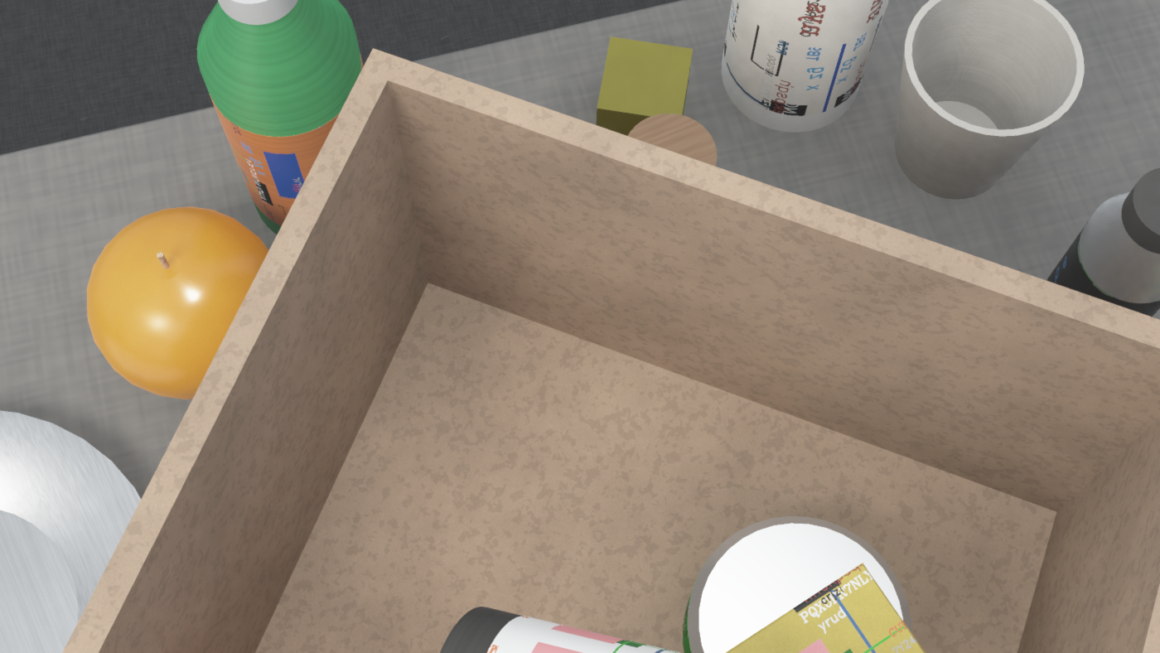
Prompt: The spot at pixel (12, 78): how much farther than the spot at pixel (19, 409)?
Response: Roughly 104.7cm farther from the camera.

Prompt: Looking at this photo, what's the depth of the cube located at (641, 83)?
Response: I'd say 67.5cm.

Prompt: camera distance: the cup located at (981, 87) less than the spot at pixel (259, 62)?
Response: No.

